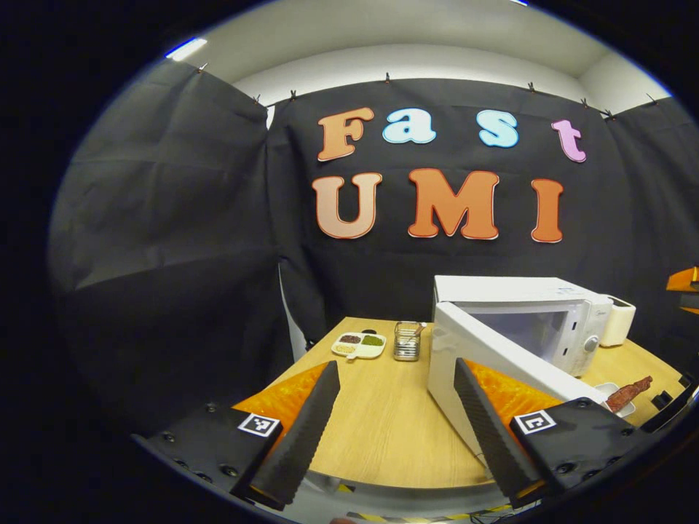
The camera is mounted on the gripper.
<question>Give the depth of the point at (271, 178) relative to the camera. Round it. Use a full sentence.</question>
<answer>The point at (271, 178) has a depth from the camera of 45 in.</answer>
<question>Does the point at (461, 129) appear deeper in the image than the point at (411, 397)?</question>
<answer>Yep.</answer>
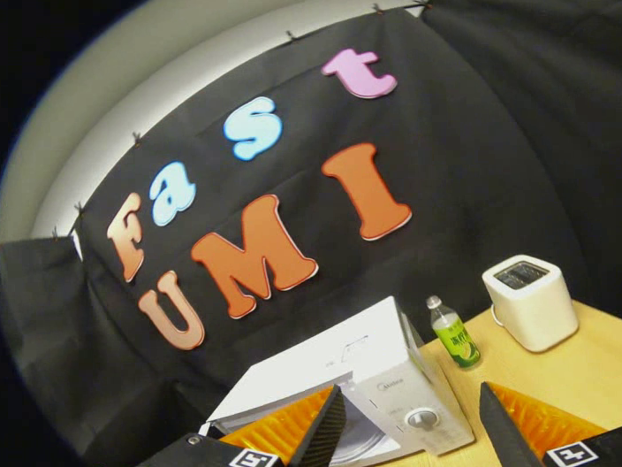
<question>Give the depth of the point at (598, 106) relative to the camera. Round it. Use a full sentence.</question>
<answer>The point at (598, 106) has a depth from the camera of 14 in.</answer>
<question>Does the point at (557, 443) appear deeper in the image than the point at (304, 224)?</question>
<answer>Nope.</answer>
